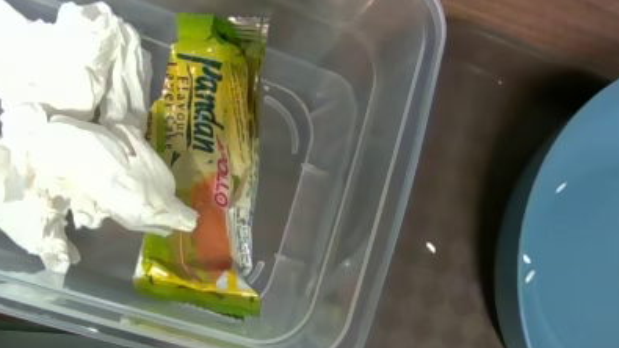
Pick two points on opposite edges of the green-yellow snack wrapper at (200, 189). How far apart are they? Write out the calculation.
Actual size ≈ 11.7 cm
Endpoints: (197, 305), (205, 15)
Apparent size = sqrt((205 - 197)^2 + (305 - 15)^2) = 290 px
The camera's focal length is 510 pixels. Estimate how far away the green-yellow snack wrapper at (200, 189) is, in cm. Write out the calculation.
Distance = focal length * actual size / apparent size = 510 * 11.7 / 290 = 20.6 cm
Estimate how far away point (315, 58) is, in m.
0.247
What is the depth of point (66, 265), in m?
0.213
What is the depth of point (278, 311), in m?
0.244
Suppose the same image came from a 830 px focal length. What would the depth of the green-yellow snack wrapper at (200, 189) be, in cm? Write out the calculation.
Distance = focal length * actual size / apparent size = 830 * 11.7 / 290 = 33.5 cm
